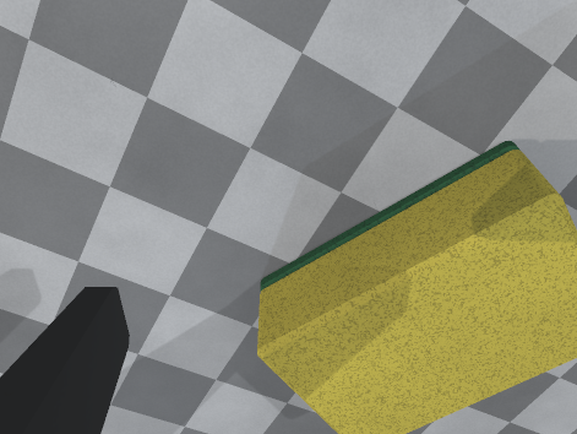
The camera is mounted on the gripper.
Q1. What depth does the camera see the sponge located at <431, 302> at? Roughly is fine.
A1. Approx. 16 cm

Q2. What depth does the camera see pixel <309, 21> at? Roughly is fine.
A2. Approx. 16 cm

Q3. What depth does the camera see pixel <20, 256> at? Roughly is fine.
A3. Approx. 20 cm

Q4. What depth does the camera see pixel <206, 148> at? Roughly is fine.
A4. Approx. 18 cm

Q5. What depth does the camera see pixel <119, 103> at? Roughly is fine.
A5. Approx. 17 cm

